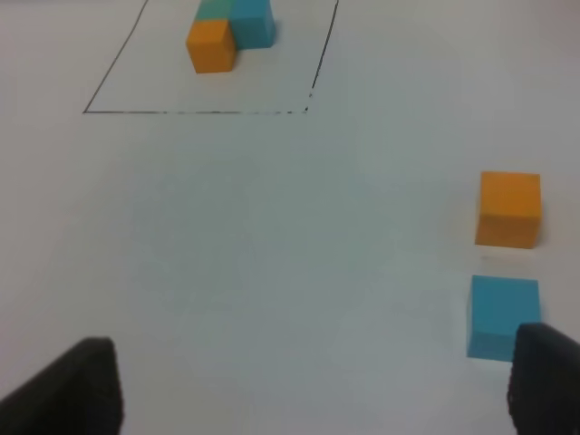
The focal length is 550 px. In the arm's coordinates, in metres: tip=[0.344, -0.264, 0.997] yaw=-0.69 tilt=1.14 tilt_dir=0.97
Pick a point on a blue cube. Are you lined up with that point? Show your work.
Blue cube: pixel (504, 316)
Where the gripper would land if lowered vertically: below the image
Error right in the image ≈ 0.096 m
Error up in the image ≈ 0.117 m
Image right, in the arm's axes = (cos(yaw), sin(yaw)) = (cos(-0.69), sin(-0.69)) = (0.771, -0.637)
Image up, in the arm's axes = (-sin(yaw), cos(yaw)) = (0.637, 0.771)
Move = error right · image right + error up · image up = 0.096 · (0.771, -0.637) + 0.117 · (0.637, 0.771) = (0.149, 0.029) m
New position = tip + move = (0.344, -0.264) + (0.149, 0.029) = (0.493, -0.235) m
Distance to move = √(0.149² + 0.029²) = 0.152 m
Lined up (within 0.02 m)? 0.152 ≥ 0.02, so no
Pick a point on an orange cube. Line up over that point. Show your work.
Orange cube: pixel (509, 208)
Where the gripper would land if lowered vertically: below the image
Error right in the image ≈ 0.118 m
Error up in the image ≈ 0.191 m
Image right, in the arm's axes = (cos(yaw), sin(yaw)) = (cos(-0.69), sin(-0.69)) = (0.771, -0.637)
Image up, in the arm's axes = (-sin(yaw), cos(yaw)) = (0.637, 0.771)
Move = error right · image right + error up · image up = 0.118 · (0.771, -0.637) + 0.191 · (0.637, 0.771) = (0.213, 0.072) m
New position = tip + move = (0.344, -0.264) + (0.213, 0.072) = (0.557, -0.192) m
Distance to move = √(0.213² + 0.072²) = 0.225 m
Lined up already (within 0.02 m)? 0.225 ≥ 0.02, so no
